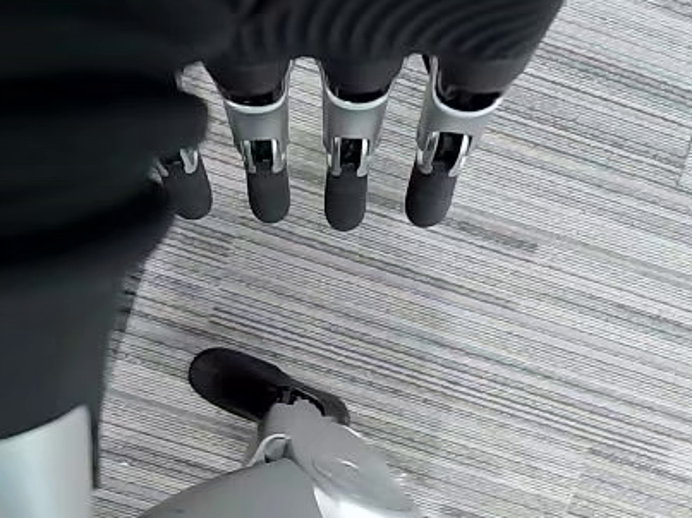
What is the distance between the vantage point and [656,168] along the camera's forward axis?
1.994ft

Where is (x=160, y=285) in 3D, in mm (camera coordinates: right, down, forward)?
(-191, 27, 544)

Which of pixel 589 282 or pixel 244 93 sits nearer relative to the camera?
pixel 244 93

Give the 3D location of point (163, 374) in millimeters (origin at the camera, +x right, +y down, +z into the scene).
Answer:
(-188, 119, 532)

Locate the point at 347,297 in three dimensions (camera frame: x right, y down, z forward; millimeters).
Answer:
(1, 41, 560)

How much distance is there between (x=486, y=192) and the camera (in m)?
0.587

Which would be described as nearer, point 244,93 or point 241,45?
point 241,45

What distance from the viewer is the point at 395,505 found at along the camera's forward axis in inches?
10.99

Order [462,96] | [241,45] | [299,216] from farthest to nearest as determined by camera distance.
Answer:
[299,216]
[462,96]
[241,45]

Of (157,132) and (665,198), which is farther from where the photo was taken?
(665,198)

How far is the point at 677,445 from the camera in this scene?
0.584 meters

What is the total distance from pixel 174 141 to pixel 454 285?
1.739 ft

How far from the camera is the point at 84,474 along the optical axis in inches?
2.67

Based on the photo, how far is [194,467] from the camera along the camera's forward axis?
1.715 feet

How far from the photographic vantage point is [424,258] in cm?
57.3

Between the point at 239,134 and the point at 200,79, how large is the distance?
1.445 ft

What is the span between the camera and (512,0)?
0.290 feet

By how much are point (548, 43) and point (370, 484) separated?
0.503m

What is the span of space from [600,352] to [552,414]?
0.083 metres

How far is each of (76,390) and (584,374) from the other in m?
0.604

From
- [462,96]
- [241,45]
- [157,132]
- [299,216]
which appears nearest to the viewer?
[157,132]

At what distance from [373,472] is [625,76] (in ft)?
1.665

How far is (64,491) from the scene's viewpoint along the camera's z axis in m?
0.065
